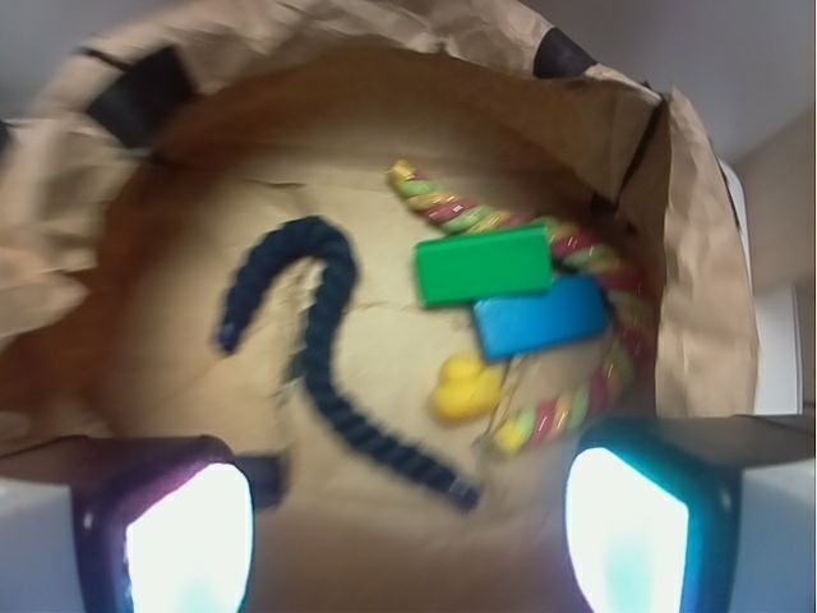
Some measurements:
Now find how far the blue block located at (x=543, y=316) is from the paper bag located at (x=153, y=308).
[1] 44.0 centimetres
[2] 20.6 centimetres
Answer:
[2]
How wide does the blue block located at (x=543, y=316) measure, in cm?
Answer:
2.8 centimetres.
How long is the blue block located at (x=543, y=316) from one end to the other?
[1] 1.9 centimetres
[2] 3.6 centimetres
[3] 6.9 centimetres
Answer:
[3]
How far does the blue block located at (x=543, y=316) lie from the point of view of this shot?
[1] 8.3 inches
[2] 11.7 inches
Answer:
[1]
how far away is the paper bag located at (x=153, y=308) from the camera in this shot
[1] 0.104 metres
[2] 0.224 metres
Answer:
[2]
